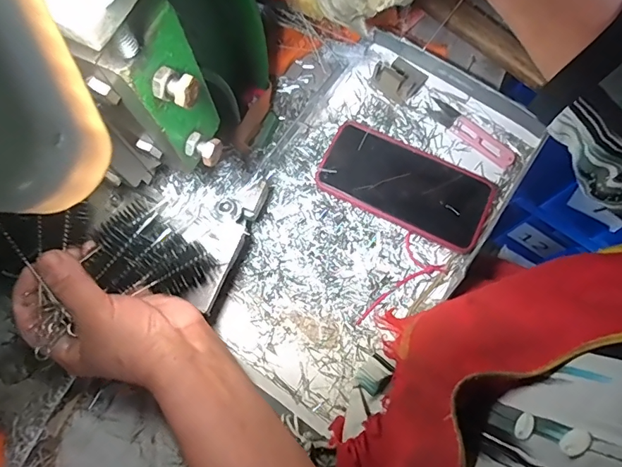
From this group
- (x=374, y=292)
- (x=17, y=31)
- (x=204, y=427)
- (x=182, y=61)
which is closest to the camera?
(x=17, y=31)

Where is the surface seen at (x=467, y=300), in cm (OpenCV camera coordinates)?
(9.7, 4.1, 27.8)

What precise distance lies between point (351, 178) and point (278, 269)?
0.362 ft

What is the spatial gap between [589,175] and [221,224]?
0.291 meters

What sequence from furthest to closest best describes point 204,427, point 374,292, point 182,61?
1. point 374,292
2. point 204,427
3. point 182,61

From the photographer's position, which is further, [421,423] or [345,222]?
[345,222]

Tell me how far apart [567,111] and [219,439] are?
31.8cm

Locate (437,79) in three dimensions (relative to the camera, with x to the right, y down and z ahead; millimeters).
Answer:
(133, -161, 471)

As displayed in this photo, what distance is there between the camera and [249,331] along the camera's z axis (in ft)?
1.321

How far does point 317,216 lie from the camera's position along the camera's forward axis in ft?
1.385

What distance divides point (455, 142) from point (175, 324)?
323 mm

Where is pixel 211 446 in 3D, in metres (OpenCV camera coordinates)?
(-0.060, 0.128, 0.271)

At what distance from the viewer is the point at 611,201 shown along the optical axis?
341 mm

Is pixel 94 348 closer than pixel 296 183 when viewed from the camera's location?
Yes

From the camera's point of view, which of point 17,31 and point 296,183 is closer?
point 17,31

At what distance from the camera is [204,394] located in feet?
0.914

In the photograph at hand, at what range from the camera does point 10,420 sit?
38.0 cm

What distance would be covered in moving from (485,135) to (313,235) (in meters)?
0.206

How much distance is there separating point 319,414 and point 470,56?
39.8 centimetres

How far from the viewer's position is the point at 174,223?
1.175 ft

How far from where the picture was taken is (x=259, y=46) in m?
0.387

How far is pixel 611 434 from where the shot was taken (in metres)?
0.170

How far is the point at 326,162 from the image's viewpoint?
0.432 m
